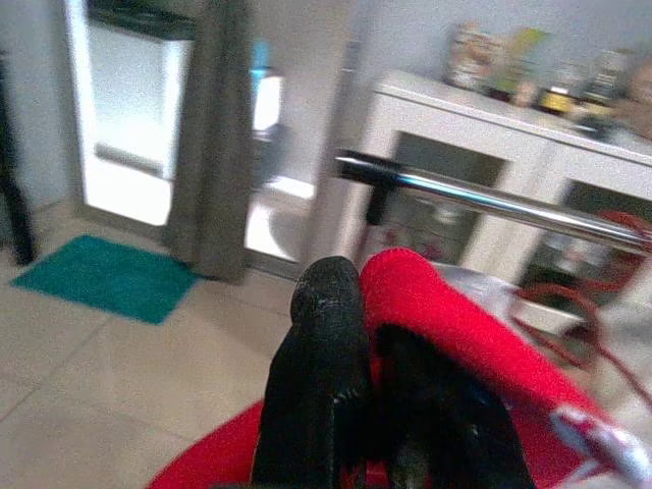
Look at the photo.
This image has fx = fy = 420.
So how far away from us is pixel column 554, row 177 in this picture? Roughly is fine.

875 millimetres

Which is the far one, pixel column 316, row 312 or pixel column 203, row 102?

pixel column 203, row 102

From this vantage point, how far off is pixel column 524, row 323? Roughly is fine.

429 millimetres

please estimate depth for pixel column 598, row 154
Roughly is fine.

843 millimetres

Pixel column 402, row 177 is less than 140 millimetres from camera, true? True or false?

false

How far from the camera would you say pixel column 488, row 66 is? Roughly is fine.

1031 millimetres

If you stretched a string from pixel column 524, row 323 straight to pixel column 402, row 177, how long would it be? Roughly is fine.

217 millimetres

